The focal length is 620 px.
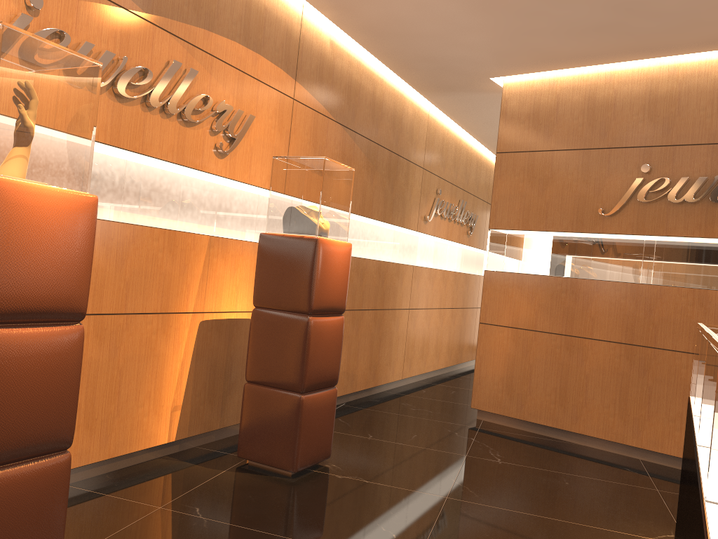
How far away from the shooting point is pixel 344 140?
18.4 feet

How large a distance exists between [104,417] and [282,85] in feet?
8.77

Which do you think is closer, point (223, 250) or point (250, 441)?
point (250, 441)

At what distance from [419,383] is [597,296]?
2.96 meters

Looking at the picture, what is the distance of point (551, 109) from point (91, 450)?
185 inches

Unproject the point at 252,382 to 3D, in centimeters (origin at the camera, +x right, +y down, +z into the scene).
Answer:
(-69, 73, 401)

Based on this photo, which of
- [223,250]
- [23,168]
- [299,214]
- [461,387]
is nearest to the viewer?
[23,168]

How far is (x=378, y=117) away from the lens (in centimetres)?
619

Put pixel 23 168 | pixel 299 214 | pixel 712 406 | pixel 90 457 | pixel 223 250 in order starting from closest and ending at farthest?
pixel 712 406
pixel 23 168
pixel 90 457
pixel 299 214
pixel 223 250

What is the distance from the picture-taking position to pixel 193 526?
301cm

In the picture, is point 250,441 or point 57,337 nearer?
point 57,337

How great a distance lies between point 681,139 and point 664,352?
1.74 m

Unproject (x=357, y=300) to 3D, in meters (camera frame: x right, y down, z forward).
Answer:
(-0.02, 0.31, 6.11)

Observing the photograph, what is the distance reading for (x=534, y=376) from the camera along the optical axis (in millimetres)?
5685

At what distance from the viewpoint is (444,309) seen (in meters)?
8.45

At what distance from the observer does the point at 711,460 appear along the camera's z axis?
4.53 ft

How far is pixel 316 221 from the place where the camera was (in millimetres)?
3872

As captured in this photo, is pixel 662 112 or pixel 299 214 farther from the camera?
pixel 662 112

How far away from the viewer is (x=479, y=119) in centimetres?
761

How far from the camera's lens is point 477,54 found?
5.45 metres

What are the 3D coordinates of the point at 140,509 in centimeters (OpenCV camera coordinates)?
(-110, 121, 314)

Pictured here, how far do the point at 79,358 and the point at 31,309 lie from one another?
29cm

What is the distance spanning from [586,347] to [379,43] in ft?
10.5
